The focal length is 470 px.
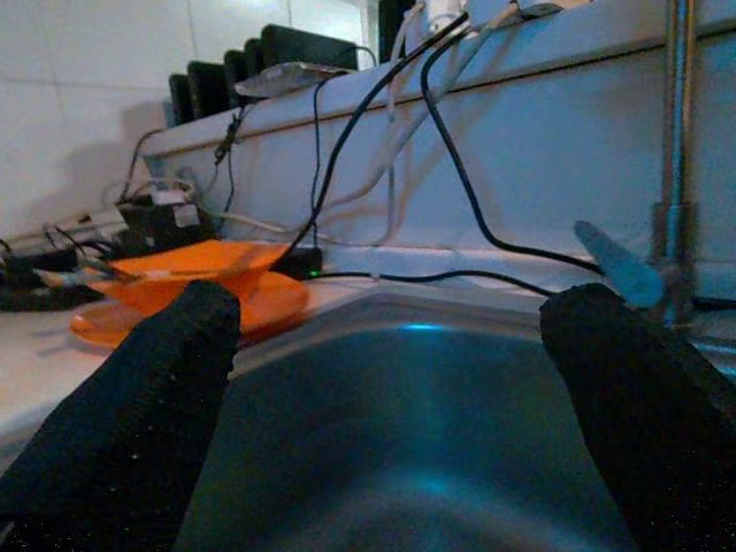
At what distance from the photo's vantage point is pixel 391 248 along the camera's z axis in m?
0.542

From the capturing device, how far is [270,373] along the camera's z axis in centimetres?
35.5

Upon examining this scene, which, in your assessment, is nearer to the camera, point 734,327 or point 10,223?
point 734,327

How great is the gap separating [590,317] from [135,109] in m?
0.990

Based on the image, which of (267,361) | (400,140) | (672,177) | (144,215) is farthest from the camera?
(144,215)

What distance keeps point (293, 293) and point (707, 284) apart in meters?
0.353

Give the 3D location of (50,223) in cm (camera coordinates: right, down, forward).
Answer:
(-55.8, -7.6, 79.8)

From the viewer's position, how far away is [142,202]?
2.508ft

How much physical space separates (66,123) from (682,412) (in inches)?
38.67

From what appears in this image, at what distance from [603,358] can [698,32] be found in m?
0.307

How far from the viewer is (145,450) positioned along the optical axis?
61mm

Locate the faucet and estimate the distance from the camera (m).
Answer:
(673, 137), 0.292 m

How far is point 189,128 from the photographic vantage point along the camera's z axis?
75.9 centimetres

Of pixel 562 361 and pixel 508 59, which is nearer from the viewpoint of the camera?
pixel 562 361

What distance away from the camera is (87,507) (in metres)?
0.052

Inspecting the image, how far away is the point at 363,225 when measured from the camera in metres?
0.558

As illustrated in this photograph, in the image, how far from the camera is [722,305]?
328 mm

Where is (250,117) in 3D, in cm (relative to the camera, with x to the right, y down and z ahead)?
(-16.4, -20.4, 62.8)
